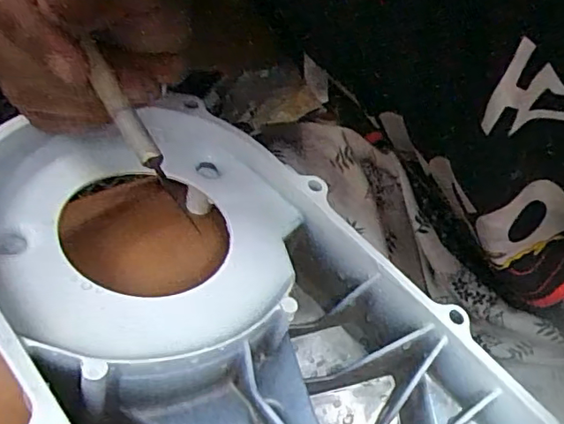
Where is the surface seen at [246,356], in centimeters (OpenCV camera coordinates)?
(-1.4, 6.0, 23.8)

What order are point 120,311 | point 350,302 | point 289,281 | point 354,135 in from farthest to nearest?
1. point 354,135
2. point 350,302
3. point 289,281
4. point 120,311

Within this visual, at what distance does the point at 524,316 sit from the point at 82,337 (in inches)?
10.21

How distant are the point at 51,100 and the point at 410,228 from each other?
24.1 cm

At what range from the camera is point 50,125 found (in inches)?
9.90

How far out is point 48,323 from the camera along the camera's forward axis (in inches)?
8.47

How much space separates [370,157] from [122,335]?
0.714 ft

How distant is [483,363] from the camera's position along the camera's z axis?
0.24 m

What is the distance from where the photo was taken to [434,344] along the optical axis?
25.8 cm

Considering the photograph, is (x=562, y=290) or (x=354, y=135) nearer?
(x=562, y=290)

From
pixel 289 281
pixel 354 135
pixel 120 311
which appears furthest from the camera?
pixel 354 135

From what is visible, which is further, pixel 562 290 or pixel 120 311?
pixel 562 290

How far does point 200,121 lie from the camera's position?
0.30 metres

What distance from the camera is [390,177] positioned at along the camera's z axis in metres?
0.39

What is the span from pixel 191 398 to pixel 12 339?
76 mm

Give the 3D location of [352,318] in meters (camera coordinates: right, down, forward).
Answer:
(0.038, 0.056, 0.295)

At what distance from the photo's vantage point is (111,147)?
284 millimetres

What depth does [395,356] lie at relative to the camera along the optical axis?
0.896ft

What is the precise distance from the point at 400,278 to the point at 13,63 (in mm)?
176

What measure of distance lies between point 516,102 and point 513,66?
1.6 cm

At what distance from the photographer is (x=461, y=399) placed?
0.856 feet

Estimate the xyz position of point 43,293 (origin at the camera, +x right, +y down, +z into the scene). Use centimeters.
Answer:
(-8.6, 3.1, 22.6)

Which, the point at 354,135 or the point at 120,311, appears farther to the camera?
the point at 354,135
